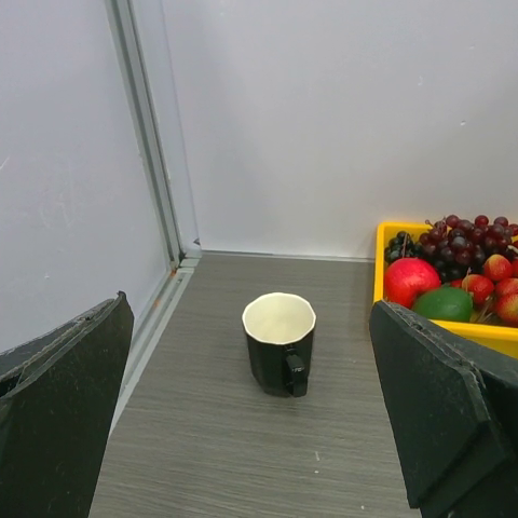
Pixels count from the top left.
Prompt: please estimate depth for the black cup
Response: 51.7 centimetres

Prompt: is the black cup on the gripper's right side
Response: Yes

